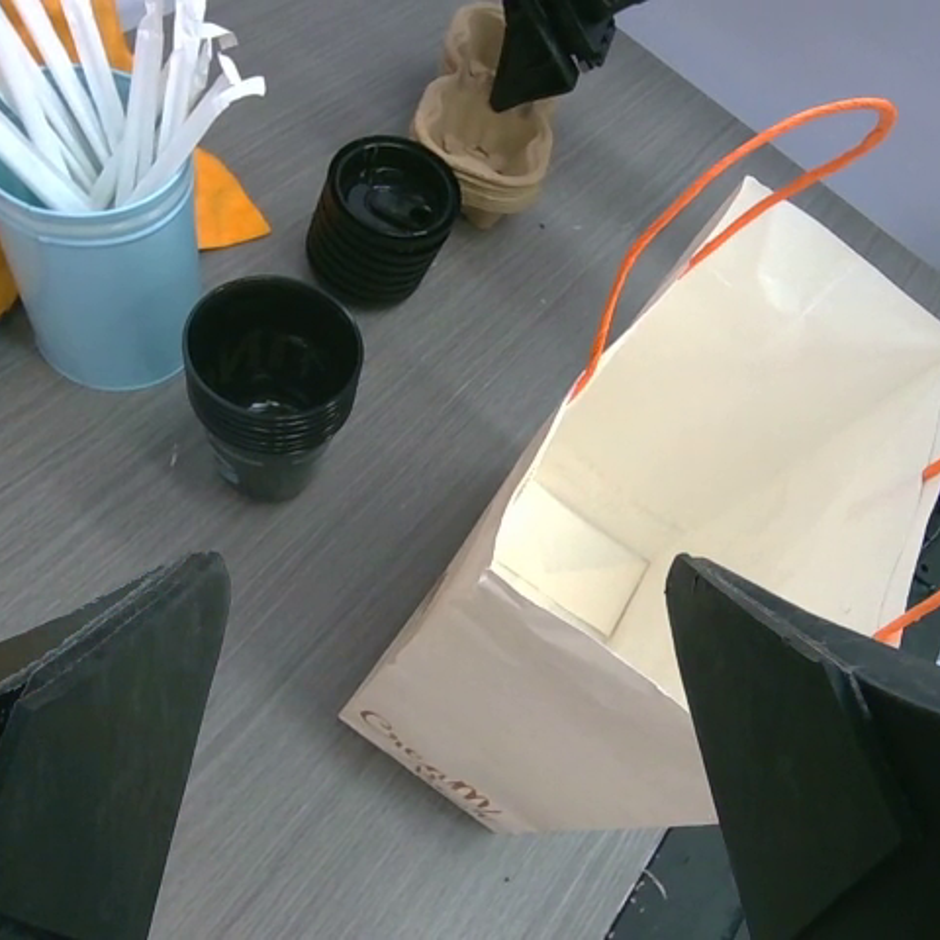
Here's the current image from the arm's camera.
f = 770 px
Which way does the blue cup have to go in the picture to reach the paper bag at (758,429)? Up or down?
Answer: down
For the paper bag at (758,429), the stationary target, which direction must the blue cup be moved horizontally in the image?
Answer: right
